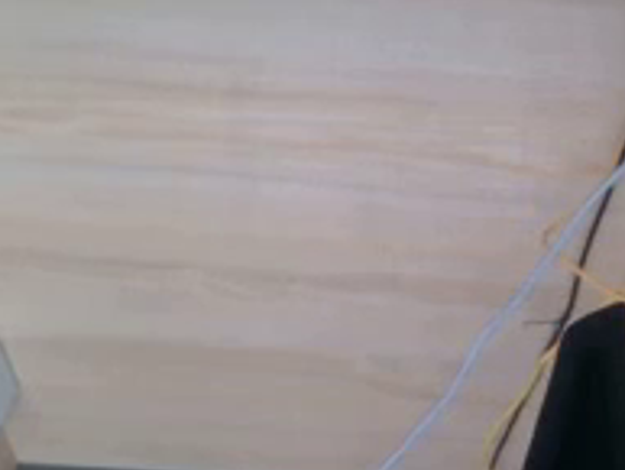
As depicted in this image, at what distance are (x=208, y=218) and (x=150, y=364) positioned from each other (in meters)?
0.219

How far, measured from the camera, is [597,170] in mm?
924

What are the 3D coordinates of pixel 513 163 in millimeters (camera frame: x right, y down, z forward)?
(173, -61, 943)

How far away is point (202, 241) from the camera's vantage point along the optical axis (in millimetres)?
1079

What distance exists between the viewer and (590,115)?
2.932ft

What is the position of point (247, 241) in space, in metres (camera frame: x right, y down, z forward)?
(-0.054, 0.009, 1.067)

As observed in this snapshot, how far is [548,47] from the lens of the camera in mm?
866

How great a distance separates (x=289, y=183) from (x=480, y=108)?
0.191m

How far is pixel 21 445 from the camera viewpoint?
133.4 cm

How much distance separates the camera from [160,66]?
966 millimetres

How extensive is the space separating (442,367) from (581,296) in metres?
0.173

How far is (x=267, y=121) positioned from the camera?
3.194 feet

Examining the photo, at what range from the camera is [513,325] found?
1.058 m

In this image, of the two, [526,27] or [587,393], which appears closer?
[587,393]

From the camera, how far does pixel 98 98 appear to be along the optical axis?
3.279 feet

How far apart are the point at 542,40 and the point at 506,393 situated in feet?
1.352

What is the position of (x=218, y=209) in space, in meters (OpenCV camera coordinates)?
(-0.078, -0.020, 1.047)

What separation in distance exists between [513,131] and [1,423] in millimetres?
639

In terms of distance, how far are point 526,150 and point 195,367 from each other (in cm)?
44.9
